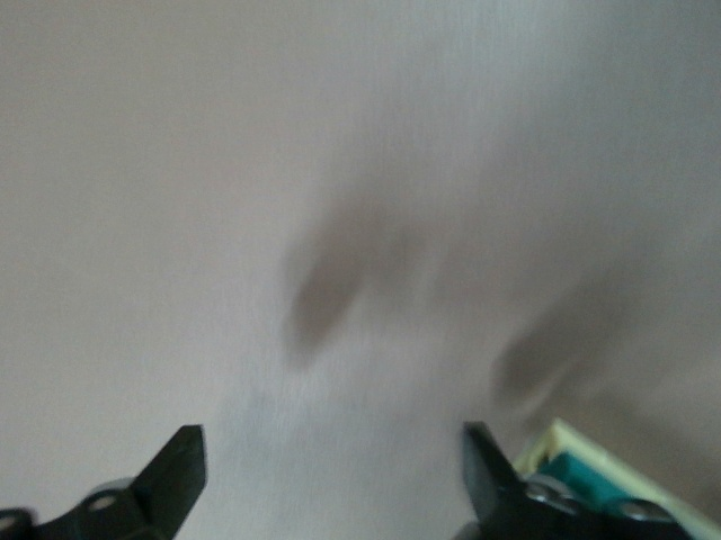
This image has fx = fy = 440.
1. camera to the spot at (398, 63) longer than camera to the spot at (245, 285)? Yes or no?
No
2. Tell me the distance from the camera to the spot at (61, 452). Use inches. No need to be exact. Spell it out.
Nine inches
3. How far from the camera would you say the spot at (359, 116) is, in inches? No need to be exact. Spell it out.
Six inches
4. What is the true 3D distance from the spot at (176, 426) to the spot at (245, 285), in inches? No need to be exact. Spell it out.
Three inches
